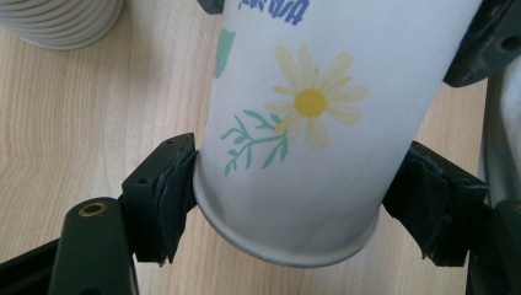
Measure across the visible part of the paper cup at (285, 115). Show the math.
Actual size ≈ 4.7 cm
Opposite edges: (210, 102), (412, 138)
Size in the image = √((412 − 210)² + (138 − 102)²) = 205 px
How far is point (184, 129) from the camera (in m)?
0.166
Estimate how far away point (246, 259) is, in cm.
16.8
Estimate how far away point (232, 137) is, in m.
0.060
